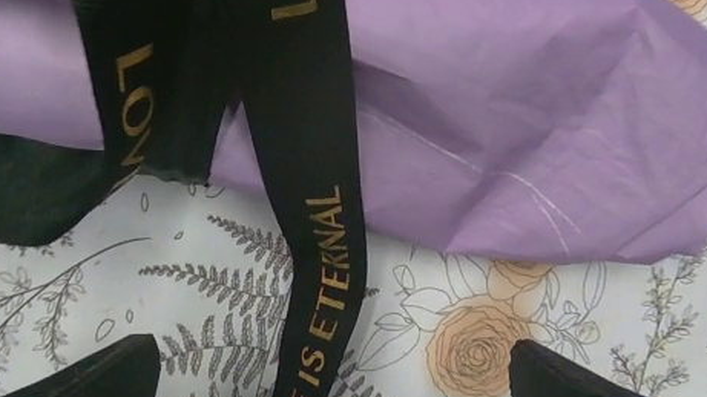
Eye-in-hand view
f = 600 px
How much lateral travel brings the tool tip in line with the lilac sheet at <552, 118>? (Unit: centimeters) 5.8 to the right
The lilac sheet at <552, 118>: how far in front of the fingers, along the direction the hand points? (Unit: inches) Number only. 2.1
